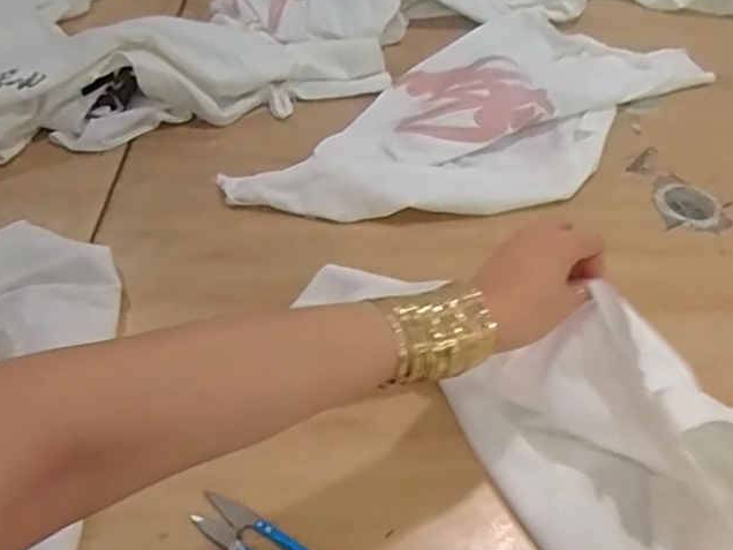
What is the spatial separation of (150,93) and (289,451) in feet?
1.522

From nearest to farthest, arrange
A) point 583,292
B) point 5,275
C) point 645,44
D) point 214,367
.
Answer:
point 214,367
point 583,292
point 5,275
point 645,44

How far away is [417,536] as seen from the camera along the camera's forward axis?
455mm

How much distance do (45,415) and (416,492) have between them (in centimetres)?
29.8

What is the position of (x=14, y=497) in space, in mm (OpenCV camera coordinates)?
(-120, 75, 228)

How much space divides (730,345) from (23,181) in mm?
706

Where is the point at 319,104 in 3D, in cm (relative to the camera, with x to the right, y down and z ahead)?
(-5.6, -20.4, 77.7)

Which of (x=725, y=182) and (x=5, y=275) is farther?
(x=725, y=182)

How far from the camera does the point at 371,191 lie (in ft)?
2.163

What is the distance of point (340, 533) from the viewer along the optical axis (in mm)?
456

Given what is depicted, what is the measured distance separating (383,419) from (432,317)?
15.7 cm

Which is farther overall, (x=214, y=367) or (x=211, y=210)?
(x=211, y=210)

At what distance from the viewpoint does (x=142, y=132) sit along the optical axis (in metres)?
0.744

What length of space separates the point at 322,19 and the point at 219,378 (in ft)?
2.108

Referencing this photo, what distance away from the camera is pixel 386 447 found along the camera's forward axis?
0.498 m

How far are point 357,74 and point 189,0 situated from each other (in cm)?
34.8

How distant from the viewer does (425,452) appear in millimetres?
495

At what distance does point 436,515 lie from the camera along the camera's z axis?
46.4cm

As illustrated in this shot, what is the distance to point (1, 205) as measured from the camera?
0.680m

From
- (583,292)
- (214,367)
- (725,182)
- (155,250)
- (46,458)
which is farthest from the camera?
(725,182)

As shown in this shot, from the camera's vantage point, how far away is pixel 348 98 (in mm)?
793

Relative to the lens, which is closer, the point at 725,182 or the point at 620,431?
the point at 620,431

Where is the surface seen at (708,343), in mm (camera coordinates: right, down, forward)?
(295, 58, 570)
